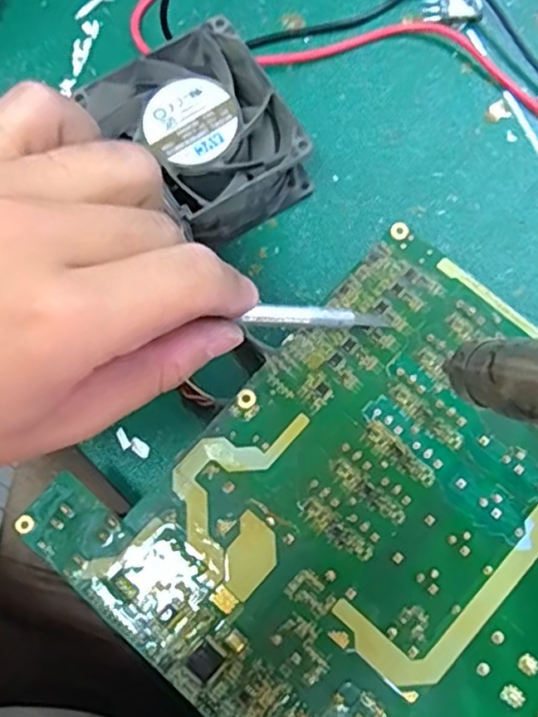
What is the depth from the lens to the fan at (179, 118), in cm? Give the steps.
Edge pixels: (141, 55), (257, 227)
True size parallel to the image plane ~ 9.6 cm
Size in pixels = sqrt((257 - 141)**2 + (227 - 55)**2) = 207 px
Focal length ~ 660 px
Depth = focal length * true size / size in pixels = 660 * 9.6 / 207 = 30.6 cm
